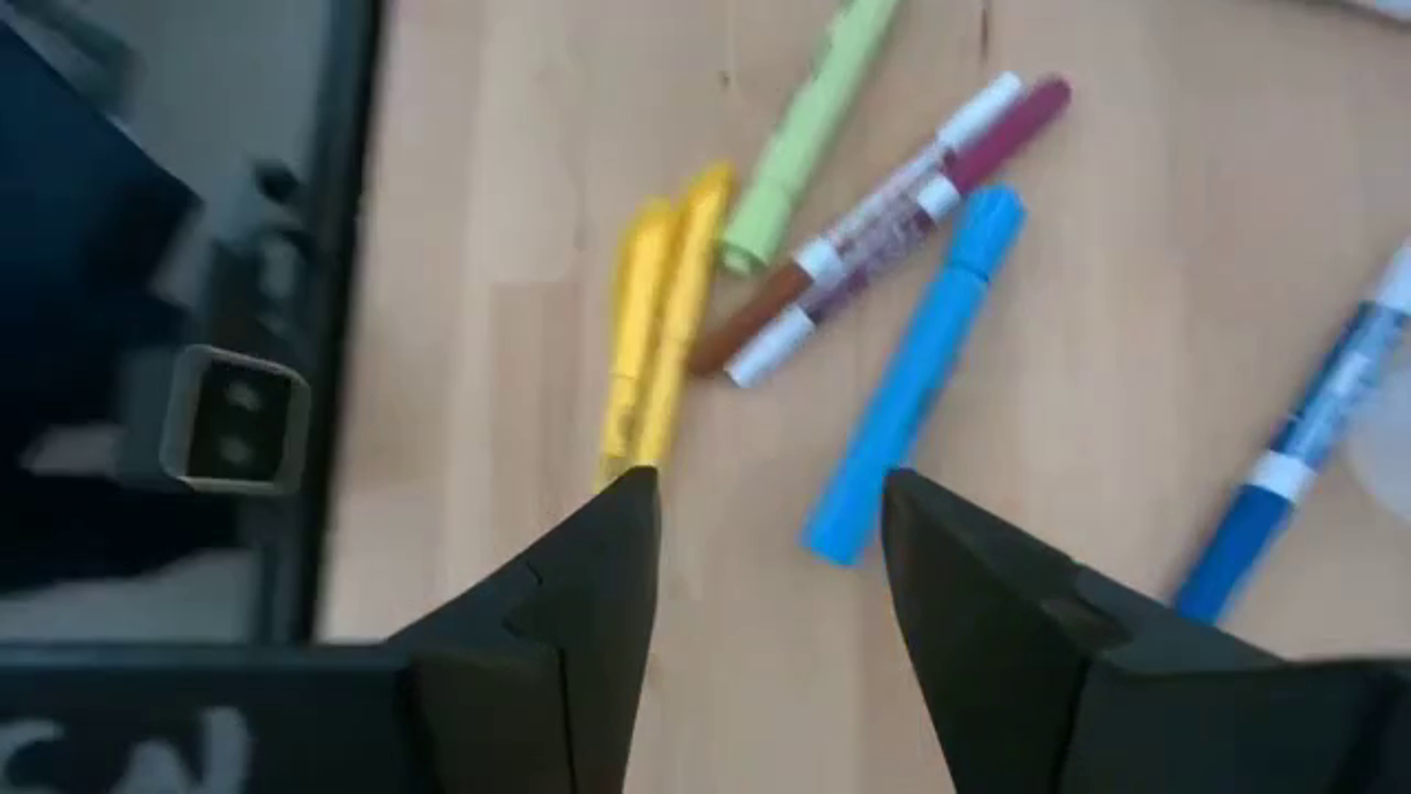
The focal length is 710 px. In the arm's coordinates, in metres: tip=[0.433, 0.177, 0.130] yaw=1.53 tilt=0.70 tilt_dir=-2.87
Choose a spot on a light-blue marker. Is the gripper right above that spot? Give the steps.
Light-blue marker: pixel (993, 221)
Spot straight below the gripper: (825, 553)
Offset right in the picture ≈ 0.054 m
Offset up in the picture ≈ 0.095 m
Picture right, in the arm's axes = (cos(yaw), sin(yaw)) = (cos(1.53), sin(1.53)) = (0.041, 0.999)
Picture up, in the arm's axes = (-sin(yaw), cos(yaw)) = (-0.999, 0.041)
Move = offset right * picture right + offset up * picture up = 0.054 * (0.041, 0.999) + 0.095 * (-0.999, 0.041) = (-0.093, 0.058) m
Goal = tip + move = (0.433, 0.177) + (-0.093, 0.058) = (0.340, 0.235) m
Length of the move = sqrt((-0.093)^2 + 0.058^2) = 0.110 m
Lined up (within 0.02 m)? 0.110 >= 0.02, so no
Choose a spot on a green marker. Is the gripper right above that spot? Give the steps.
Green marker: pixel (741, 254)
Spot straight below the gripper: (825, 553)
Offset right in the picture ≈ -0.022 m
Offset up in the picture ≈ 0.094 m
Picture right, in the arm's axes = (cos(yaw), sin(yaw)) = (cos(1.53), sin(1.53)) = (0.041, 0.999)
Picture up, in the arm's axes = (-sin(yaw), cos(yaw)) = (-0.999, 0.041)
Move = offset right * picture right + offset up * picture up = -0.022 * (0.041, 0.999) + 0.094 * (-0.999, 0.041) = (-0.095, -0.018) m
Goal = tip + move = (0.433, 0.177) + (-0.095, -0.018) = (0.338, 0.159) m
Length of the move = sqrt((-0.095)^2 + (-0.018)^2) = 0.097 m
Lined up (within 0.02 m)? 0.097 >= 0.02, so no
